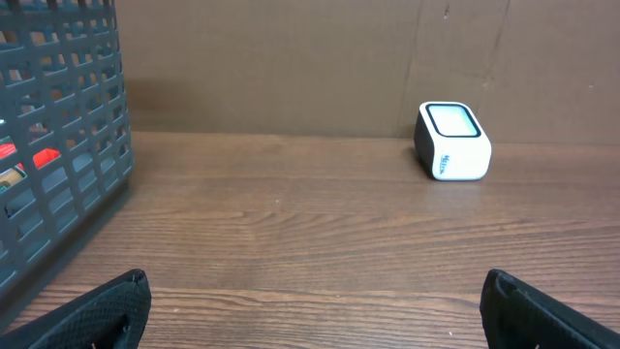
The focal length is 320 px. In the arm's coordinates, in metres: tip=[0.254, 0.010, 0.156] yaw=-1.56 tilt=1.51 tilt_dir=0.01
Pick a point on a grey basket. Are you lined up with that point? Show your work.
Grey basket: at (63, 106)
Spot straight below the gripper: below the picture
Error right in the picture ≈ -0.216 m
Error up in the picture ≈ 0.199 m
Picture right, in the arm's axes = (cos(yaw), sin(yaw)) = (cos(-1.56), sin(-1.56)) = (0.011, -1.000)
Picture up, in the arm's axes = (-sin(yaw), cos(yaw)) = (1.000, 0.011)
Move = error right × picture right + error up × picture up = -0.216 × (0.011, -1.000) + 0.199 × (1.000, 0.011) = (0.197, 0.218) m
Target = tip + move = (0.254, 0.010) + (0.197, 0.218) = (0.451, 0.228) m
Distance to move = √(0.197² + 0.218²) = 0.294 m
Lined up (within 0.02 m)? 0.294 ≥ 0.02, so no
